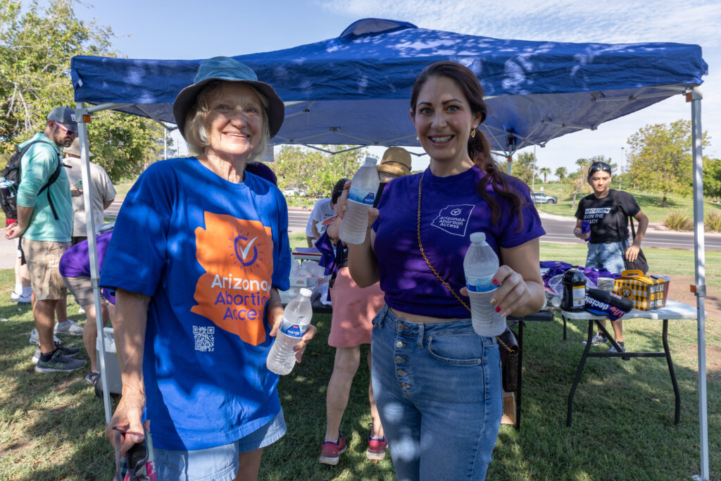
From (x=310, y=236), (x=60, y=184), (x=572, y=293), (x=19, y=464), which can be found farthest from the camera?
(x=310, y=236)

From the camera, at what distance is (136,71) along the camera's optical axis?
125 inches

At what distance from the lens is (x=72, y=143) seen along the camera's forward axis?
4.60 meters

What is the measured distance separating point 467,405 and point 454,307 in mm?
326

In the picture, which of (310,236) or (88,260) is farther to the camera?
(310,236)

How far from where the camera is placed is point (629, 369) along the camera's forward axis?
15.3 feet

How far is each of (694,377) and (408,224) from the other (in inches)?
181

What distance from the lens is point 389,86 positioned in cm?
311

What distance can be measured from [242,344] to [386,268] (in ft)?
1.96

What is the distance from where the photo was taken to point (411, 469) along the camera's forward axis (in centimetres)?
160

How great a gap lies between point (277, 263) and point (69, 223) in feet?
12.1

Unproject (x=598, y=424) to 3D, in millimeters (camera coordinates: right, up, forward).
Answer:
(1977, -1529, 3508)

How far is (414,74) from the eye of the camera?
3.08 metres

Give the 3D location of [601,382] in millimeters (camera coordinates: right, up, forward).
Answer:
(2469, -1456, 4316)

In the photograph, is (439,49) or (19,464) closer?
(19,464)

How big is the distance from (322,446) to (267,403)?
1.73m

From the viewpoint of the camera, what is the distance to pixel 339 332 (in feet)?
9.57

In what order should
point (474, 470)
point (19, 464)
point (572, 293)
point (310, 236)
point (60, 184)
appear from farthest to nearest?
point (310, 236), point (60, 184), point (572, 293), point (19, 464), point (474, 470)

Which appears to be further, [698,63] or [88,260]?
[88,260]

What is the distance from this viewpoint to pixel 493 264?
128cm

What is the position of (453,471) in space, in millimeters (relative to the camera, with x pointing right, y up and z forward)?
(309, -772, 1409)

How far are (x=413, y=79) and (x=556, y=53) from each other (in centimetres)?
102

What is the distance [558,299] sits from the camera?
349 centimetres
